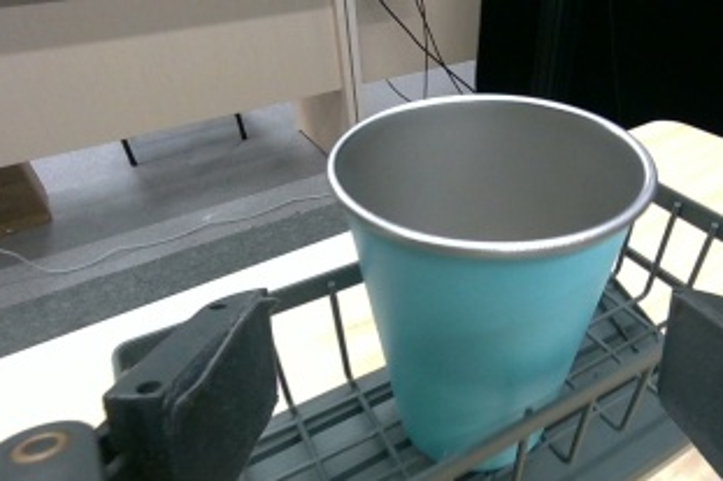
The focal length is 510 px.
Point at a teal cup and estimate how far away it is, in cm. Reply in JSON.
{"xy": [494, 187], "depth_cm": 18.2}
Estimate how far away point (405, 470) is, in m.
0.206
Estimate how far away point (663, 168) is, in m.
0.459
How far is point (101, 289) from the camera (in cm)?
134.7
